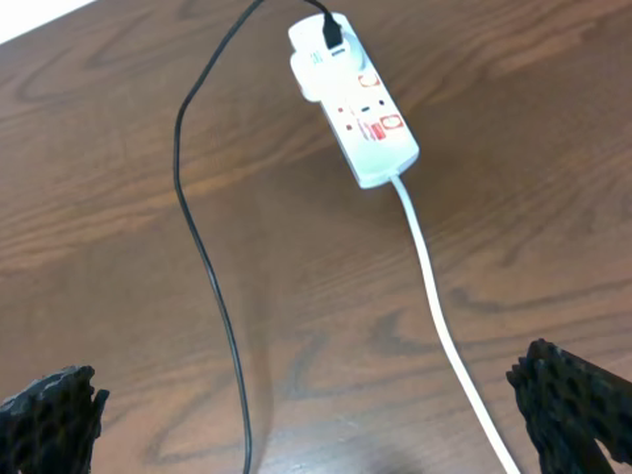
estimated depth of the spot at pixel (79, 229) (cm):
46.1
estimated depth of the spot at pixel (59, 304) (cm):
43.7
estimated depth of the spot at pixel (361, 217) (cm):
41.8
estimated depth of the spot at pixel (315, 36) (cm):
43.9
